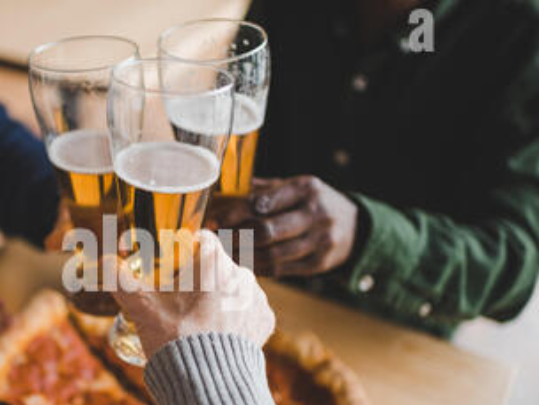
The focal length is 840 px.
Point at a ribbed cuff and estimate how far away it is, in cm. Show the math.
Pixel: (208, 381)
Edge pixels: (149, 389), (265, 370)
Apparent span = sqrt((265 - 149)**2 + (389 - 370)**2) = 118 px
Physical span ~ 7.5 cm
Distance = focal length * physical span / apparent span = 840 * 7.5 / 118 = 53.4 cm
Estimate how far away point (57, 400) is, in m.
0.749
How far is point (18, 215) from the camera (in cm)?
89.2
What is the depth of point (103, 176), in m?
0.639
